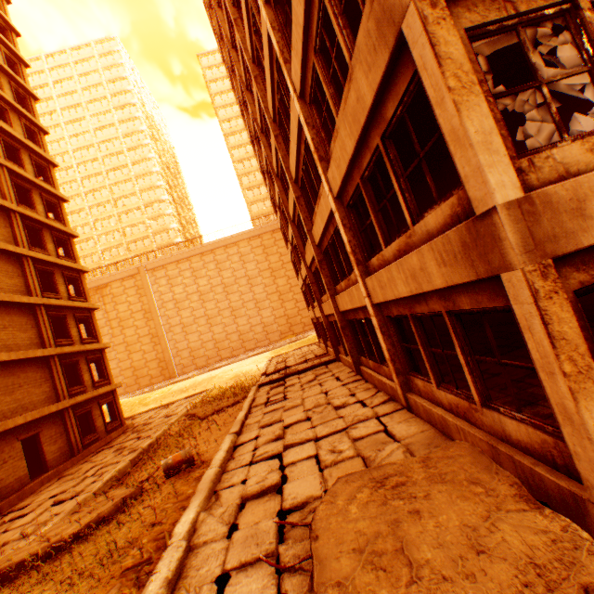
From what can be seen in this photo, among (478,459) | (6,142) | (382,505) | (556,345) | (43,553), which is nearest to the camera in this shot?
(556,345)

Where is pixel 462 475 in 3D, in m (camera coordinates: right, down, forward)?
(2.08, 2.25, 3.73)

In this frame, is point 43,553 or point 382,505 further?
point 43,553

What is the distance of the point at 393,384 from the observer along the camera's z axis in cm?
855

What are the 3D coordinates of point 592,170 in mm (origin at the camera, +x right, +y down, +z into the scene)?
(3103, -1330, 3117)

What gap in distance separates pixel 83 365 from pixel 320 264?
698 inches

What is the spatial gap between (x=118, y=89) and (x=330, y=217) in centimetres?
7392

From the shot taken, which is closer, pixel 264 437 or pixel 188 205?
pixel 264 437

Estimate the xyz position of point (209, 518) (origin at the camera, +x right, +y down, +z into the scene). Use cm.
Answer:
(-160, 404, 542)

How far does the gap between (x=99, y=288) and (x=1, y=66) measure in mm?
31636

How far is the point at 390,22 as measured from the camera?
11.6 ft

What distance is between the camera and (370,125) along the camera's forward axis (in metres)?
5.08

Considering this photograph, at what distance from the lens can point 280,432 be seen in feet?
28.1

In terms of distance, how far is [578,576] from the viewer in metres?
2.24

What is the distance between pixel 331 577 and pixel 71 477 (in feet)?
52.2

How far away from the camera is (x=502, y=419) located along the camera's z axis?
13.6ft

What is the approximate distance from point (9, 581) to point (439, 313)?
9.82m

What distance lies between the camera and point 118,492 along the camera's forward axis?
8641 mm

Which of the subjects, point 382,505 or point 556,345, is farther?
point 382,505

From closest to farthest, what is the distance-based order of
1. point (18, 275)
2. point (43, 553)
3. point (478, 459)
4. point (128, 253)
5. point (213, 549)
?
point (478, 459)
point (213, 549)
point (43, 553)
point (18, 275)
point (128, 253)

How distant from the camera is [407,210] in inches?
190

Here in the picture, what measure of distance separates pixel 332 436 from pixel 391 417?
153cm

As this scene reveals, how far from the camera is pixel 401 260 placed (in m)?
5.31
